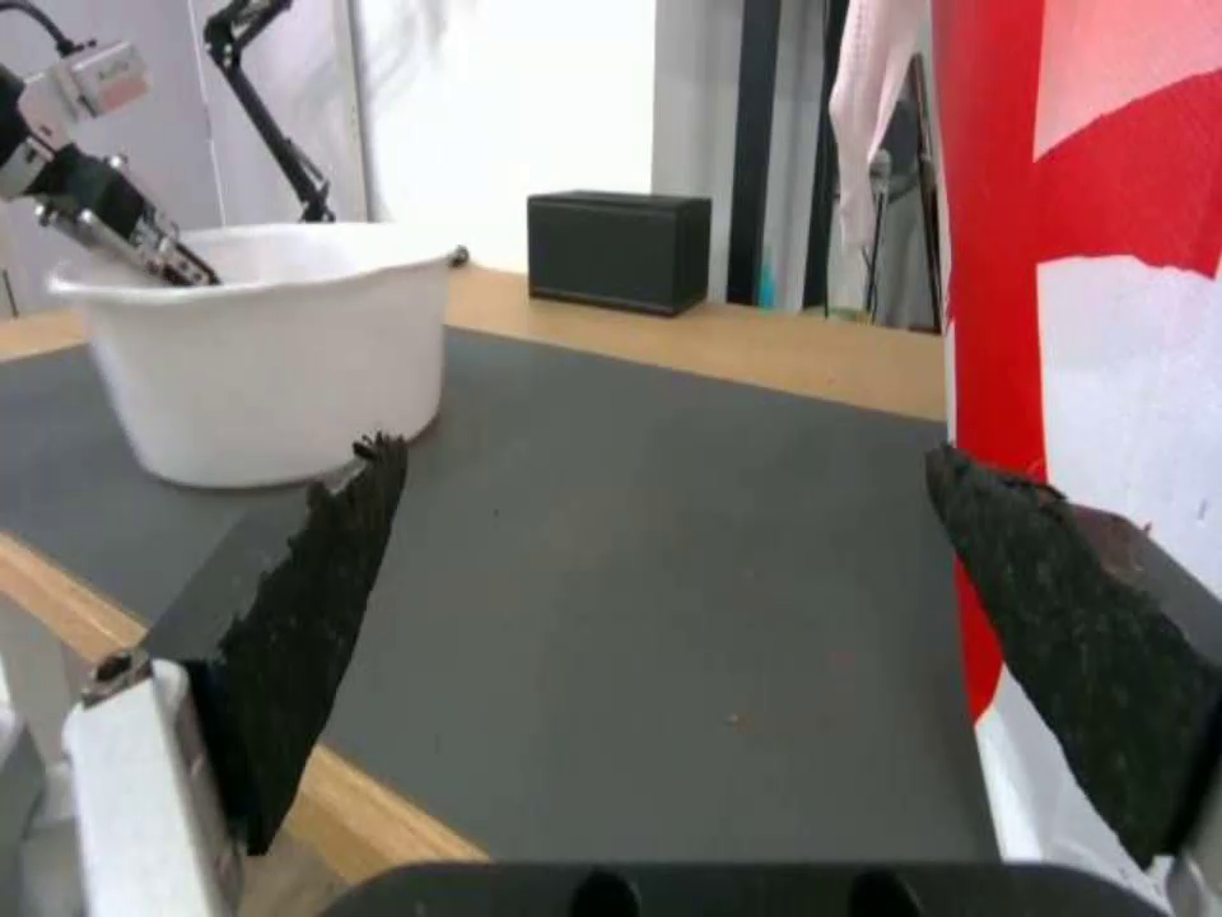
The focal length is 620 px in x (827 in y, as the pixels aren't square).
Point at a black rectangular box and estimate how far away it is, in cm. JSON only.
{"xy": [605, 250], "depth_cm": 74.4}
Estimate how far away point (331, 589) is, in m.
0.096
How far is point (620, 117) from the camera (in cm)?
82.6
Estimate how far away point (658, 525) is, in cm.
35.4
